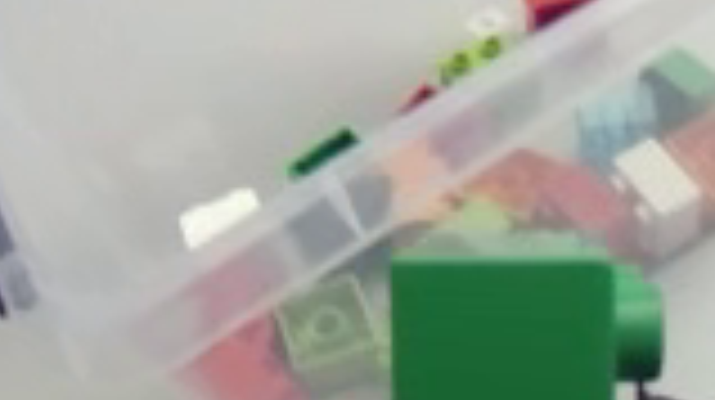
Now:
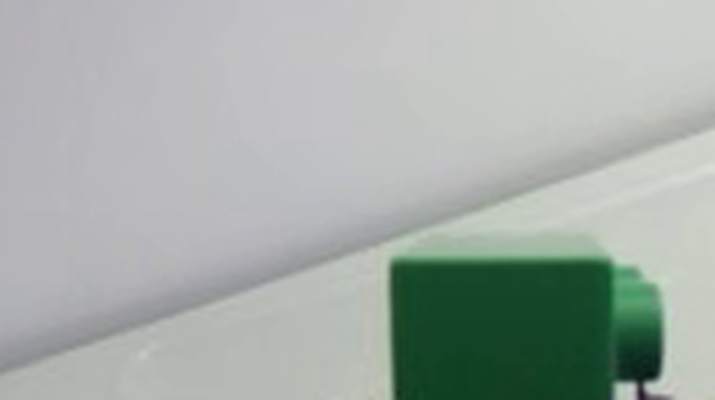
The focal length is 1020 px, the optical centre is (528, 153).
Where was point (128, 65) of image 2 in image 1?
out of view
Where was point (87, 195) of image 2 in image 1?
out of view
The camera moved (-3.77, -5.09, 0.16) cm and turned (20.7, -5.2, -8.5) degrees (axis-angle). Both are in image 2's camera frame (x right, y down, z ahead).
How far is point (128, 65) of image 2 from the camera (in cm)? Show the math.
Match in image 1: out of view, so can't triangulate
Estimated depth ≈ 53.7 cm
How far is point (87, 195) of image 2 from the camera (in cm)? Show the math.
Match in image 1: out of view, so can't triangulate
Estimated depth ≈ 55.4 cm
